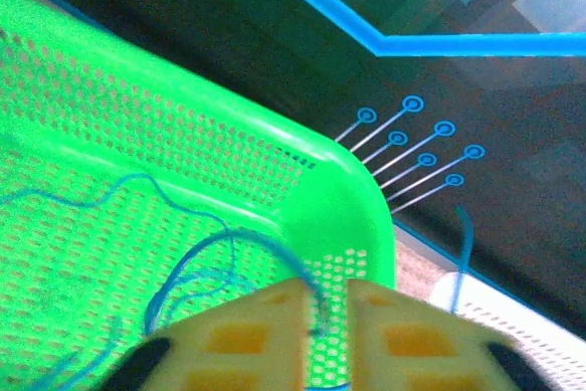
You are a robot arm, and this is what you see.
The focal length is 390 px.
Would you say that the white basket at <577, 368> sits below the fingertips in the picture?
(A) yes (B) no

(A)

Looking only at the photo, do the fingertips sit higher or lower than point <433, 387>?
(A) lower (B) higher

(B)

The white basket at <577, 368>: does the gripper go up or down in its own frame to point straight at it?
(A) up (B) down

(B)

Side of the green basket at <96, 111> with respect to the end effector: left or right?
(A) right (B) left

(B)

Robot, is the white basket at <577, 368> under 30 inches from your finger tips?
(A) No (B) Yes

(B)

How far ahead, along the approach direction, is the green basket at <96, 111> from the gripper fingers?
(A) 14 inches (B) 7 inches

(B)

